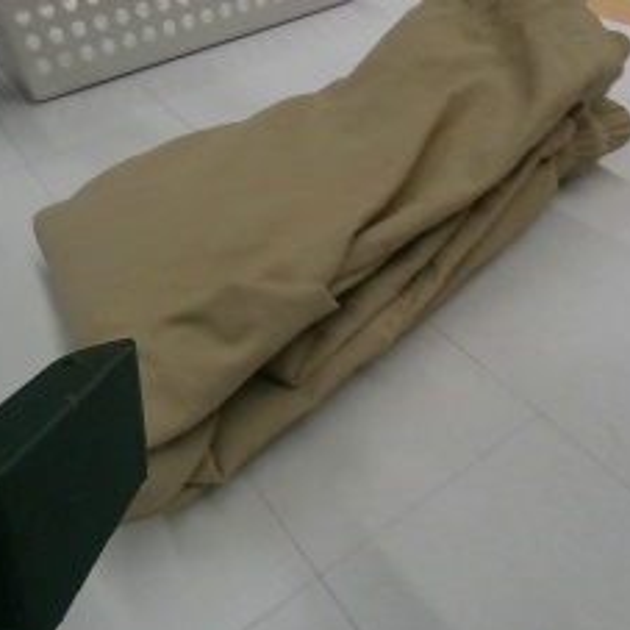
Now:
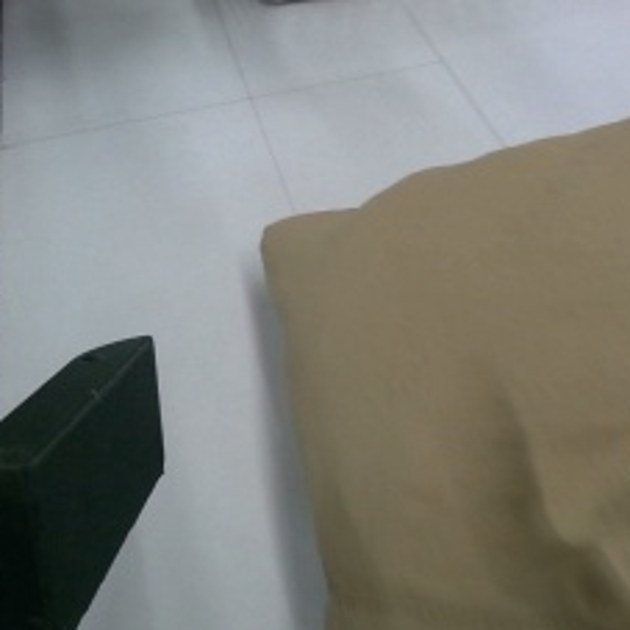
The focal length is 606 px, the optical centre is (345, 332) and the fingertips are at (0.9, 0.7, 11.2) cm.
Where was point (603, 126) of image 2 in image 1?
[261, 111]
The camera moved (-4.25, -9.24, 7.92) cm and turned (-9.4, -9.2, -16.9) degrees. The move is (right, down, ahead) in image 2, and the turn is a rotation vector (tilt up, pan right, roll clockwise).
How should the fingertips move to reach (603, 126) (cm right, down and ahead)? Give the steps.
Match in image 1: (261, 111)
Lens distortion: small
Corrected for the turn = (261, 111) rotated by (9.4, 9.2, 16.9) degrees = (443, -10)
Disparity in x = 443 - 603 = -160 px
Pixels from centre = 443 - 345 = 98 px
Depth = (focal length · move right - pixels from centre · move ahead) / disparity = (606 · (-4.25) - 98 · 7.92) / (-160) = (-2575.5 - 776.16) / (-160) = -3351.66 / (-160) = 20.9 cm
Right of the camera = (x - centre x) · depth / focal length = (603 - 345) · 20.9 / 606 = 8.9 cm
Down from the camera = (y - centre y) · depth / focal length = (126 - 332) · 20.9 / 606 = -7.1 cm
From the fingertips = (right, down, depth) - fingertips = (8.9, -7.1, 20.9) - (0.9, 0.7, 11.2) = (8.0, -7.8, 9.7) cm
Between the fingers? no
